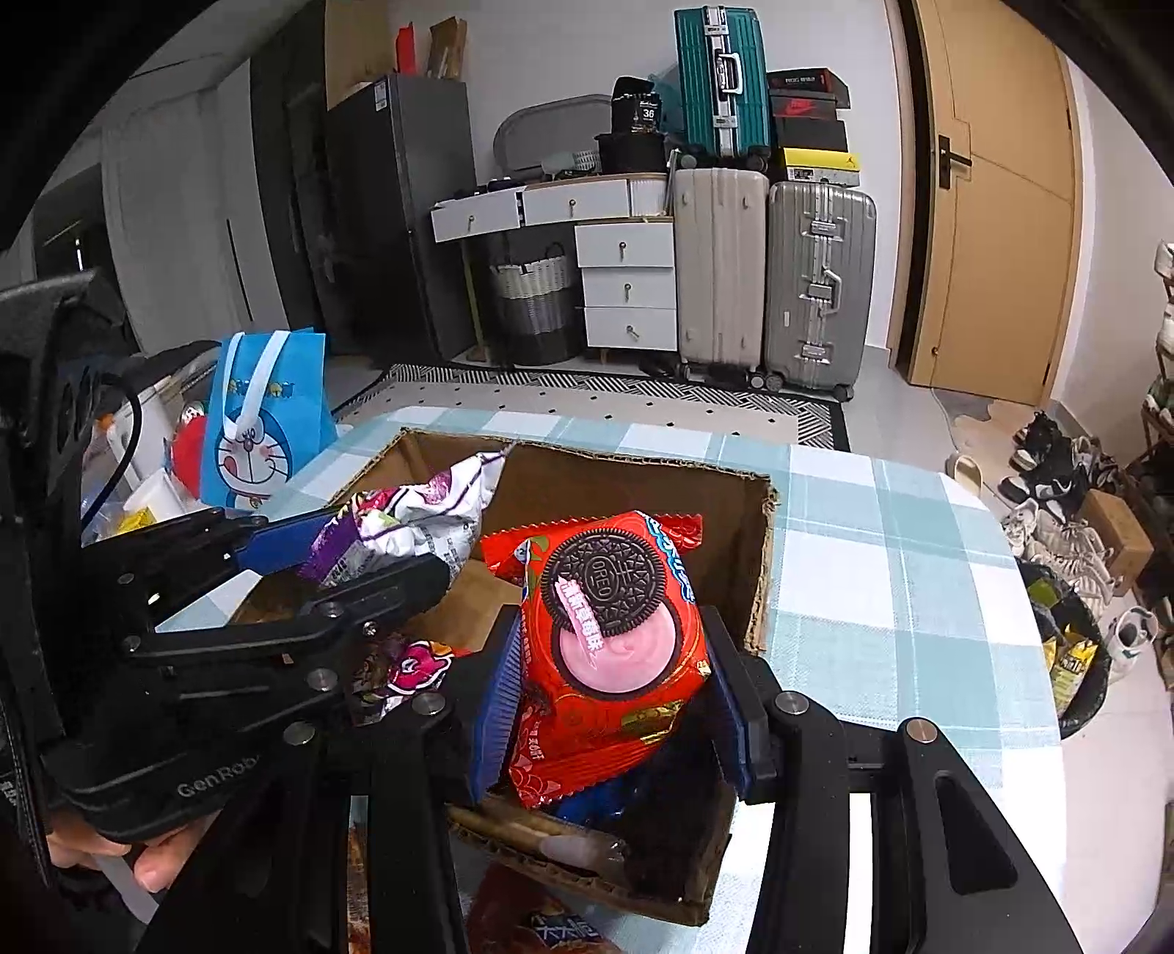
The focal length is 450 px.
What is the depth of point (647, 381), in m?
1.858
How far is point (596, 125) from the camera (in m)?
1.554
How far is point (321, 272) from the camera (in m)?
2.163
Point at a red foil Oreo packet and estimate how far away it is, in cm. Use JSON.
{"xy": [613, 641], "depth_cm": 9.7}
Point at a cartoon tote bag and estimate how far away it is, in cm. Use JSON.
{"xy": [271, 422], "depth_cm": 49.4}
